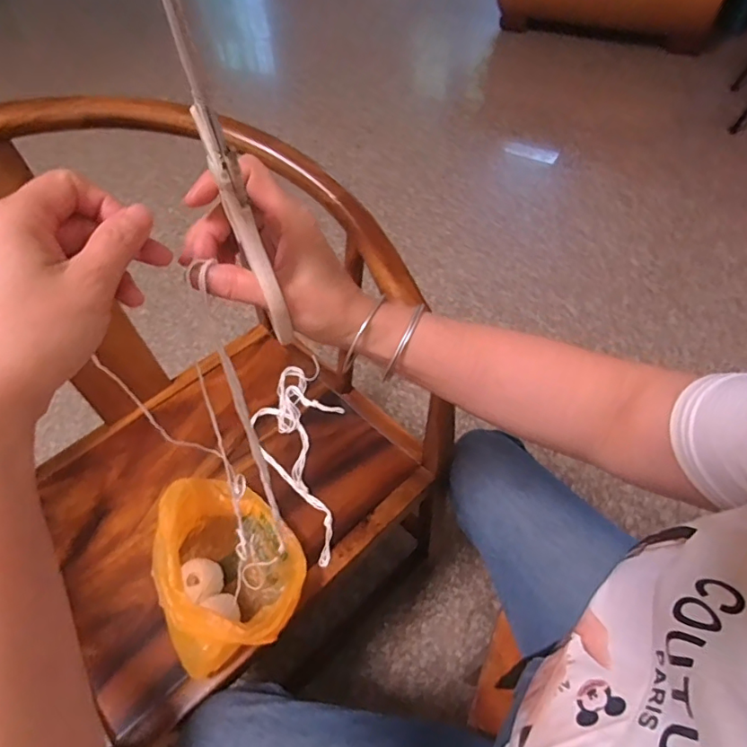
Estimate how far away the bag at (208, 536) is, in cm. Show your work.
Edge pixels: (203, 477), (203, 679)
True size ≈ 23.5 cm
Size in the image = 679 - 477 = 202 px
Focal length ≈ 510 px
Depth = focal length × true size / size in the image = 510 × 23.5 / 202 = 59.3 cm
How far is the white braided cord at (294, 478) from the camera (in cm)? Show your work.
Edge pixels: (313, 356), (325, 567)
True size ≈ 30.8 cm
Size in the image = √((325 - 313)² + (567 - 356)²) = 211 px
Depth = focal length × true size / size in the image = 510 × 30.8 / 211 = 74.4 cm
